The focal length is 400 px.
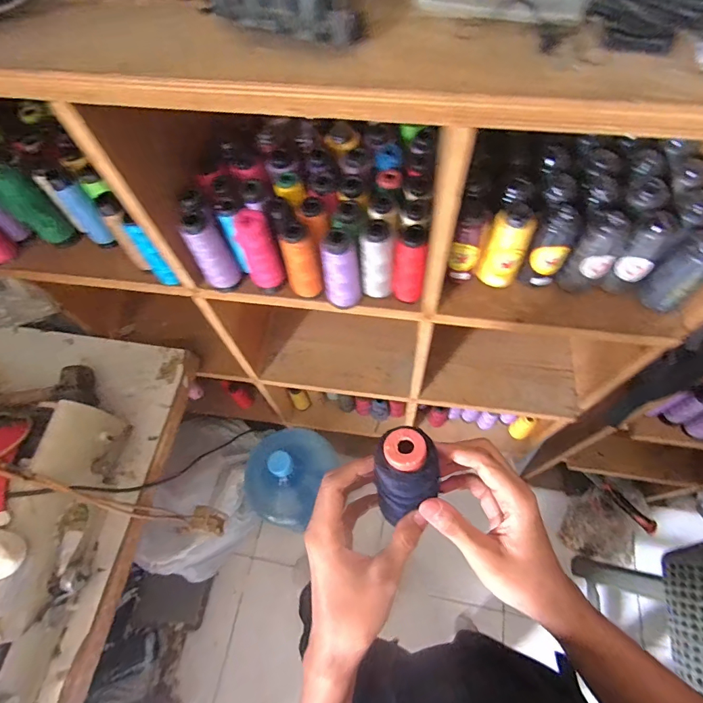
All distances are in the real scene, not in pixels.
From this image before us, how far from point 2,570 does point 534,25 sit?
0.81 metres

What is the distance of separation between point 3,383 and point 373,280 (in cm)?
79.8

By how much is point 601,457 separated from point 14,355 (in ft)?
4.64

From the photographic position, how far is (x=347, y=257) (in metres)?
0.48

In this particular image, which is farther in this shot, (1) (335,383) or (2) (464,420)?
(2) (464,420)

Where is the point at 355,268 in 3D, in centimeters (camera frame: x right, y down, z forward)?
(0.6, -10.4, 50.6)

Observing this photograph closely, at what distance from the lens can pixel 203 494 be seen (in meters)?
1.08

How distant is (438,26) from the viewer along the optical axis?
0.33 metres

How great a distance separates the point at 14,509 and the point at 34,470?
0.179 feet

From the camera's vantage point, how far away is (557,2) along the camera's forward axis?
29.8cm

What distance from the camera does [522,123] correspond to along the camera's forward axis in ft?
0.96

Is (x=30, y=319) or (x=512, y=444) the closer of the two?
(x=30, y=319)

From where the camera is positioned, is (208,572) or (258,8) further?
(208,572)

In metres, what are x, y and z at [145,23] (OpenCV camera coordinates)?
(-0.186, -0.297, 0.378)

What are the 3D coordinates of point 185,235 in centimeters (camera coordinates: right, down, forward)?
(-19.7, -13.7, 48.8)

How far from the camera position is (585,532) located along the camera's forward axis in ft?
3.92

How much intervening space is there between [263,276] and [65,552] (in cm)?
53.0

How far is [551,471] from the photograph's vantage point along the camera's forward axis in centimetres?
123.3

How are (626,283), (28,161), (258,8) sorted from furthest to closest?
(28,161) > (626,283) > (258,8)

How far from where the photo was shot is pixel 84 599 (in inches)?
26.02

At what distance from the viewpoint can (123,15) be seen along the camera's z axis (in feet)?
1.26

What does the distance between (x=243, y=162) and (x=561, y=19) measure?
379mm

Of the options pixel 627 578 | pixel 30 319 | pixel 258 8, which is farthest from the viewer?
pixel 627 578
